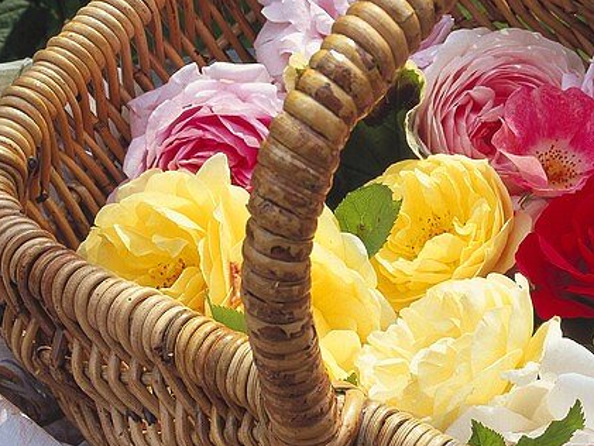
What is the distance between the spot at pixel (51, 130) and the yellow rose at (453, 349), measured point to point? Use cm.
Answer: The vector from the spot at pixel (51, 130) to the yellow rose at (453, 349) has a length of 21.8cm.
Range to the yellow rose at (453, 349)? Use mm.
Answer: Measured from the camera, the yellow rose at (453, 349) is 849mm away.
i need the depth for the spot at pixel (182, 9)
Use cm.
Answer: In camera coordinates, the spot at pixel (182, 9) has a depth of 104.8cm.
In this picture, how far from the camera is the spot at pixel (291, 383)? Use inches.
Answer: Measured from the camera, the spot at pixel (291, 383) is 30.6in away.
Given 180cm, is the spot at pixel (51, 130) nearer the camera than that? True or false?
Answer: true
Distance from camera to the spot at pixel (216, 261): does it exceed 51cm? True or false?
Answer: true
